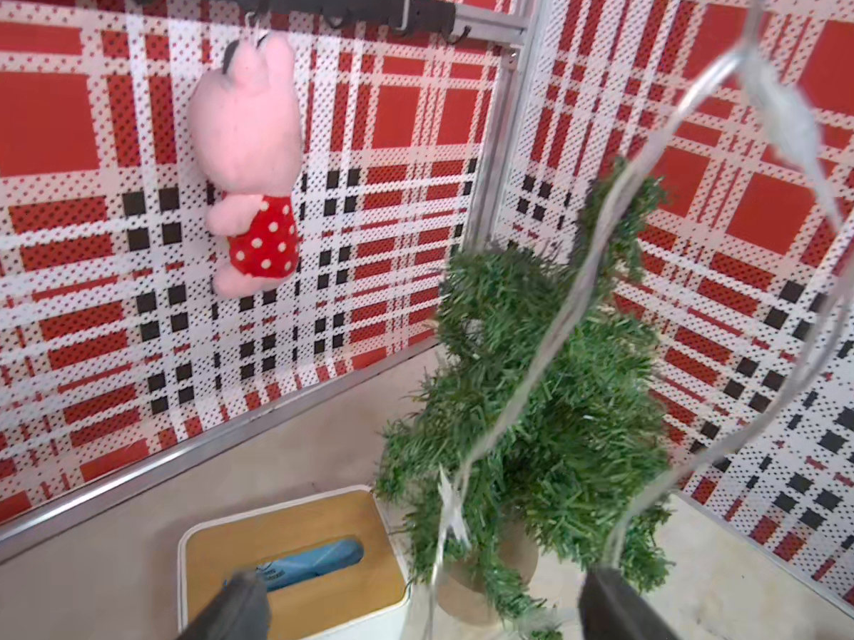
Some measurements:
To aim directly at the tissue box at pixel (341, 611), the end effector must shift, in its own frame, down.
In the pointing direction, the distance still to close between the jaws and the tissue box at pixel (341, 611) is 0.18 m.
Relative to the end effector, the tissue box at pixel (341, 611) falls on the left.
